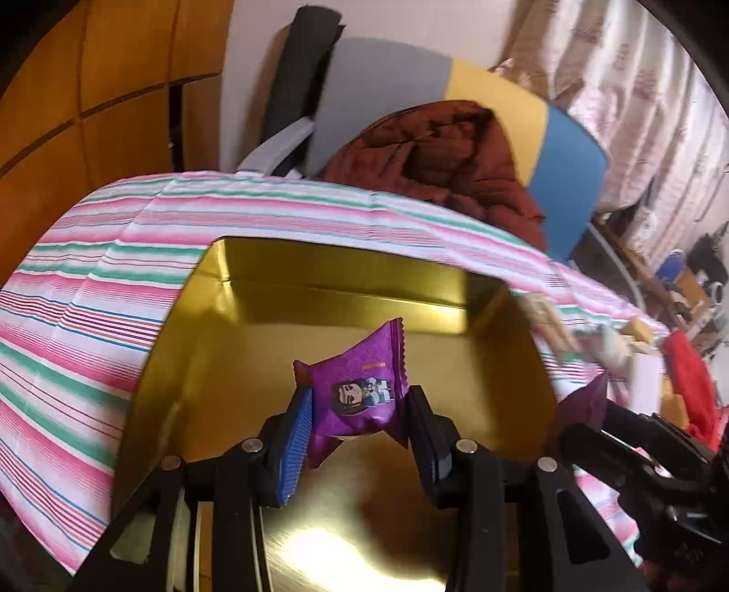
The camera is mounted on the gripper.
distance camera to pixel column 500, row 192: 25.6 inches
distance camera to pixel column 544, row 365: 7.3 inches
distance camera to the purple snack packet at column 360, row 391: 4.3 inches
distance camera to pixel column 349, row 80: 24.9 inches
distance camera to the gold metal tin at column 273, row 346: 8.4 inches
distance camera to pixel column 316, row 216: 13.4 inches
